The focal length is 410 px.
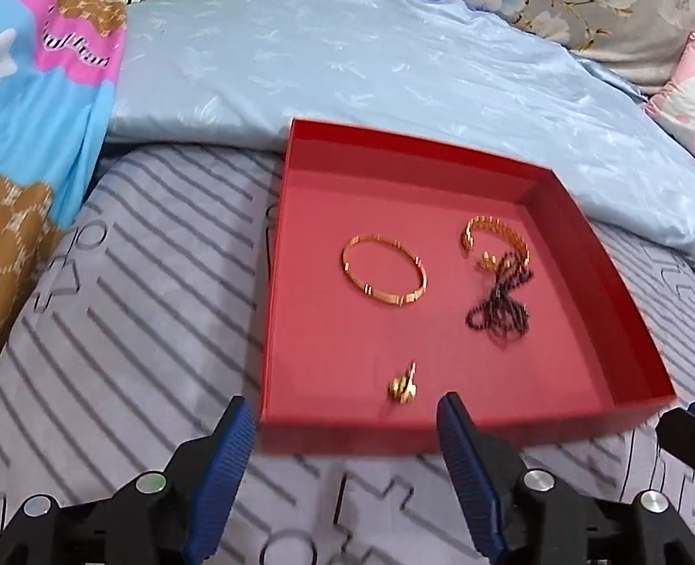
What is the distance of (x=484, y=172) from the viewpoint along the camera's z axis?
34.2cm

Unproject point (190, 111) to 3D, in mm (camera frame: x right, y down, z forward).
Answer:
(-129, -142, 304)

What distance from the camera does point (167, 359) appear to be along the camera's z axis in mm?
201

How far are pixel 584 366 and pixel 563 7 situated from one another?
105.6cm

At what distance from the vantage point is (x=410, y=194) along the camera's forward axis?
33.9 cm

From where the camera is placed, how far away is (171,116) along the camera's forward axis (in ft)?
0.984

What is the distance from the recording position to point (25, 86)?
0.816 feet

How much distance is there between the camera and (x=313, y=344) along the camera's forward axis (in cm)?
22.6

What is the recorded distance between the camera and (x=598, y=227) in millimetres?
382

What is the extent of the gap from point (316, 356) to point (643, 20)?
1.251 metres

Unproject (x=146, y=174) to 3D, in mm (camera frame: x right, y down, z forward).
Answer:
(-161, -88, 296)

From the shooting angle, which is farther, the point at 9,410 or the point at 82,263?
the point at 82,263

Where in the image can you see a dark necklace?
(500, 307)

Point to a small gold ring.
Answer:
(402, 387)

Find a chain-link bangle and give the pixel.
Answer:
(496,240)

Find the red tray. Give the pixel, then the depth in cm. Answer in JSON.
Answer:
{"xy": [638, 328], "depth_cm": 22.6}

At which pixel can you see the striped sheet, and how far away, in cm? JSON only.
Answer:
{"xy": [128, 342], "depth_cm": 20.1}

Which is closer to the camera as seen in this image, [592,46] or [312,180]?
[312,180]

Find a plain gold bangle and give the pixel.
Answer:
[384,275]

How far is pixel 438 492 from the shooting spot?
0.182 metres

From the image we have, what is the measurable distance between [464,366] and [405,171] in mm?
178

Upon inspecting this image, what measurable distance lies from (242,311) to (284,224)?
0.264 feet

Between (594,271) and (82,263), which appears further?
(594,271)
